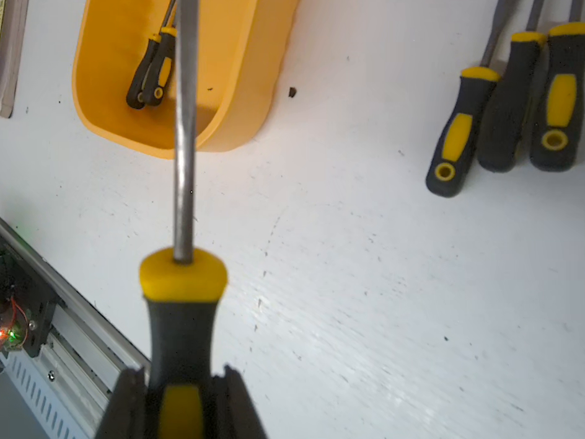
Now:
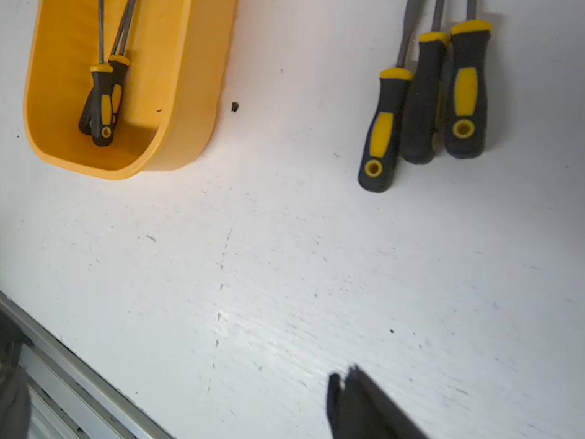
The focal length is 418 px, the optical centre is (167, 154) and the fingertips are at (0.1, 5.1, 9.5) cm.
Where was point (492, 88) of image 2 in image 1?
out of view
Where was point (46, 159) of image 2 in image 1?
[91, 129]
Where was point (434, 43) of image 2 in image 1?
[528, 43]
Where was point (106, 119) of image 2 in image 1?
[154, 94]
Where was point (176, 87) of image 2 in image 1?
[239, 67]
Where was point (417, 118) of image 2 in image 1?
[500, 123]
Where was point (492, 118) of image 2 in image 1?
out of view
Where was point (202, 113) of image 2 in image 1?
[257, 96]
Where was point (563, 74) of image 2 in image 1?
out of view
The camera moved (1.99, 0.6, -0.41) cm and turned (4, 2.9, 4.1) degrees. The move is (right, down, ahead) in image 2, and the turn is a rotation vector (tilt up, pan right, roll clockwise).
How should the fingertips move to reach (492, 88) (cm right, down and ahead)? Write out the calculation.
In image 1: out of view, so can't triangulate
Estimated depth: about 19.9 cm
Right of the camera: about 15.5 cm
Down from the camera: about -2.9 cm
Offset = (right, down, depth) - fingertips = (15.5, -2.9, 19.9) - (0.1, 5.1, 9.5) = (15.4, -8.0, 10.4) cm
Between the fingers? no
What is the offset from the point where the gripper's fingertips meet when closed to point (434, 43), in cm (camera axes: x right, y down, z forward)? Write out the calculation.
In image 1: (528, 43)
Lens distortion: small
Without the rotation = (528, 43) rotated by (-4, -2.9, -4.1) degrees = (480, 54)
Parallax in x = 480 - 434 = 46 px
Pixels from centre = 480 - 167 = 313 px
Depth = (focal length * move right - pixels from centre * move ahead) / parallax = (418 * 1.99 - 313 * (-0.41)) / 46 = (831.82 - (-128.33)) / 46 = 960.15 / 46 = 20.9 cm
Right of the camera: about 13.3 cm
Down from the camera: about -5.2 cm
Offset = (right, down, depth) - fingertips = (13.3, -5.2, 20.9) - (0.1, 5.1, 9.5) = (13.2, -10.3, 11.4) cm
Between the fingers? no
